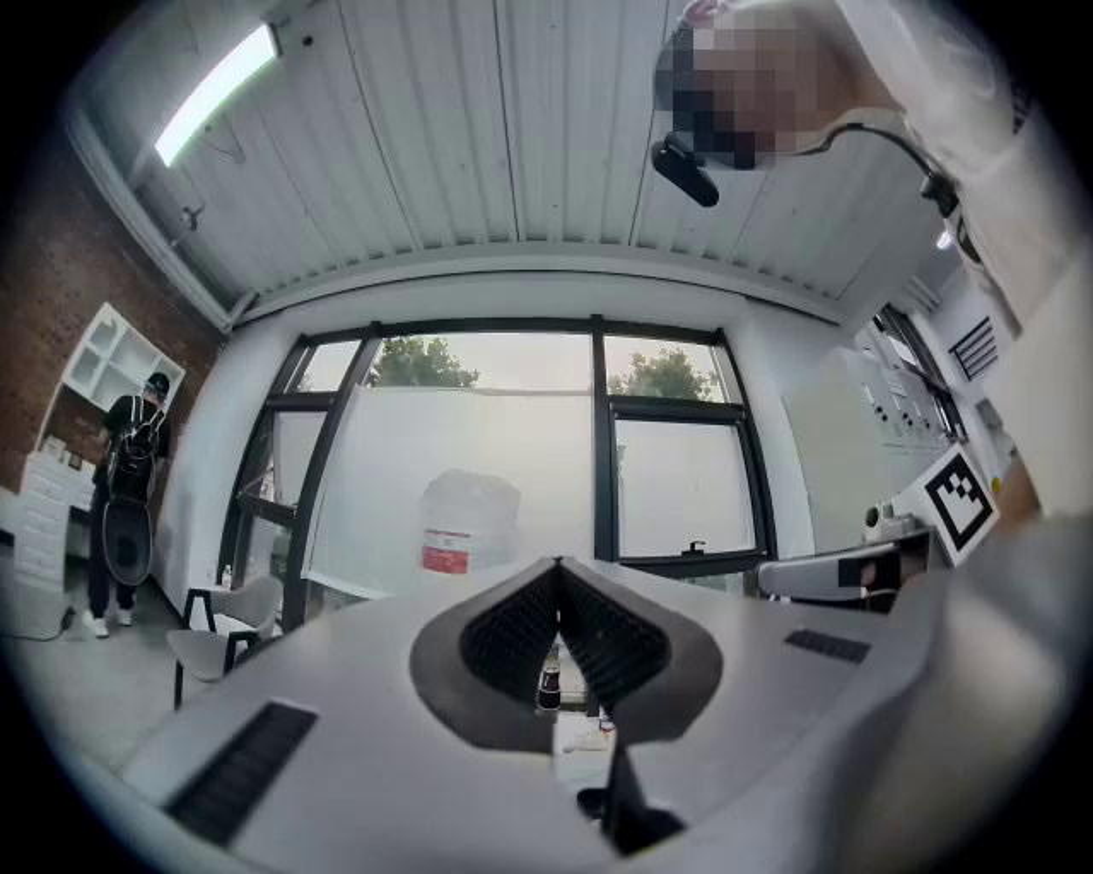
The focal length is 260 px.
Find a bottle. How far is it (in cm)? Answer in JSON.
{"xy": [468, 526], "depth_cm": 57.7}
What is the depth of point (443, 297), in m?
1.542
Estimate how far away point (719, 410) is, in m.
1.328
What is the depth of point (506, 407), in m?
1.443
